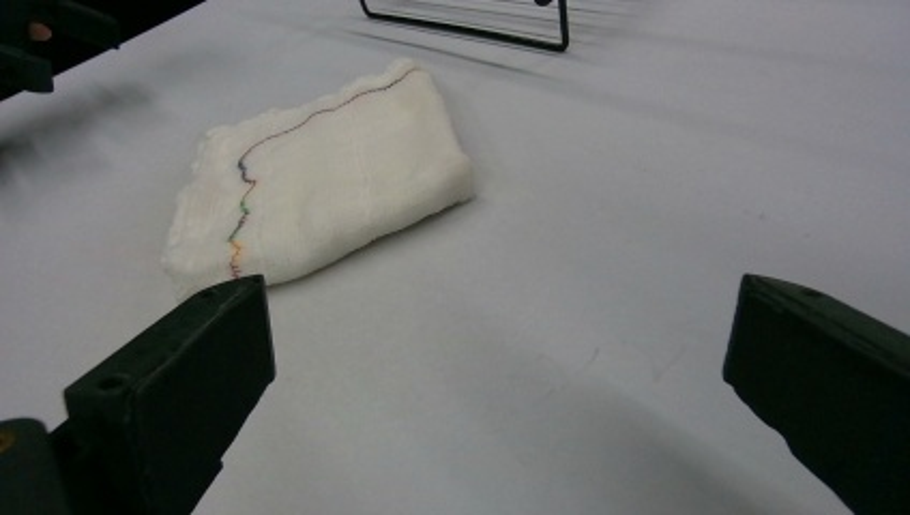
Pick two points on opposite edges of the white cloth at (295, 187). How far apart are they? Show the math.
Physical span ≈ 14.4 cm
Edges: (170, 235), (451, 129)
Span in pixels = √((451 - 170)² + (235 - 129)²) = 300 px
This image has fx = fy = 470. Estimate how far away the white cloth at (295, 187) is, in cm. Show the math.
Depth = focal length × physical span / span in pixels = 470 × 14.4 / 300 = 22.6 cm
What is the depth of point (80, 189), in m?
0.307
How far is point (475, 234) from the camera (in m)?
0.194
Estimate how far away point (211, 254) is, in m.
0.204
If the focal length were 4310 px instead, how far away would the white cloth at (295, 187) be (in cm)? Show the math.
Depth = focal length × physical span / span in pixels = 4310 × 14.4 / 300 = 206.9 cm
